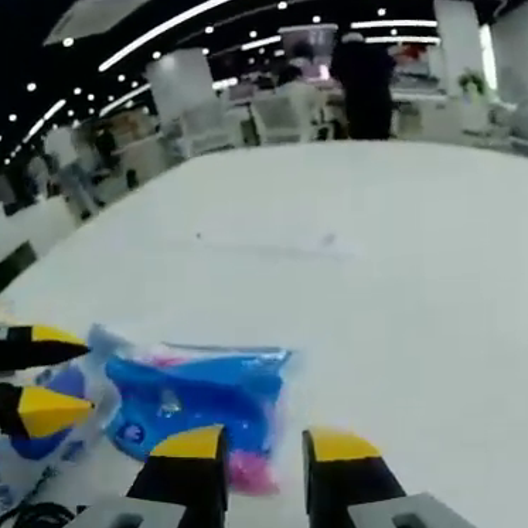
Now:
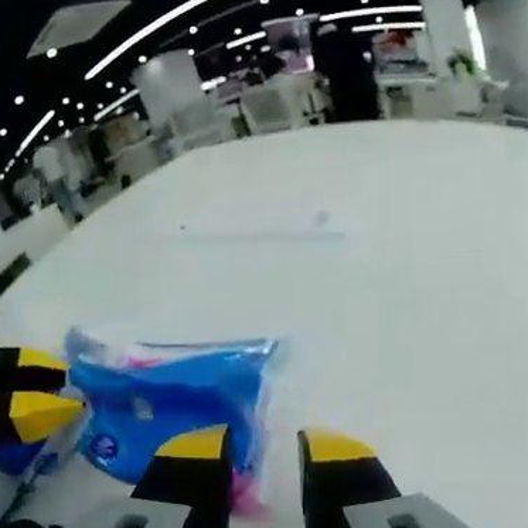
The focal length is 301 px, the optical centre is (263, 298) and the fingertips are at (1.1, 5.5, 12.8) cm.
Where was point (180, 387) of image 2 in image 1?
[206, 384]
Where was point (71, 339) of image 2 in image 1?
[94, 335]
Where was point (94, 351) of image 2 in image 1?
[121, 348]
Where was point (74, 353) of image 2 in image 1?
[100, 348]
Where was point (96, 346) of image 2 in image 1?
[122, 343]
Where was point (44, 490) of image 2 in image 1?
[69, 474]
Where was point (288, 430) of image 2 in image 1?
[300, 426]
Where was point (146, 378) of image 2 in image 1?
[174, 374]
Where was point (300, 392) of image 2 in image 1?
[310, 395]
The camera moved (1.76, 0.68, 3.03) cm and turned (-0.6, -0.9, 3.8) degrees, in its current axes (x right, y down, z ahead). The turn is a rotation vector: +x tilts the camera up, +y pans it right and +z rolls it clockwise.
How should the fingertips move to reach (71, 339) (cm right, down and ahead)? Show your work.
Same point in image 1: (94, 335)
Lens distortion: too large to triangulate
Depth ≈ 23.5 cm
Right of the camera ≈ -17.8 cm
Down from the camera ≈ 3.7 cm
Offset = (right, down, depth) − fingertips = (-17.8, 3.7, 23.5) − (1.1, 5.5, 12.8) = (-18.9, -1.8, 10.7) cm
Between the fingers? no
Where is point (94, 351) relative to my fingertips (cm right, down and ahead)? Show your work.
Same point in image 1: (121, 348)
Lens distortion: too large to triangulate
Depth ≈ 20.1 cm
Right of the camera ≈ -13.0 cm
Down from the camera ≈ 4.1 cm
Offset = (right, down, depth) − fingertips = (-13.0, 4.1, 20.1) − (1.1, 5.5, 12.8) = (-14.1, -1.4, 7.3) cm
Between the fingers? no
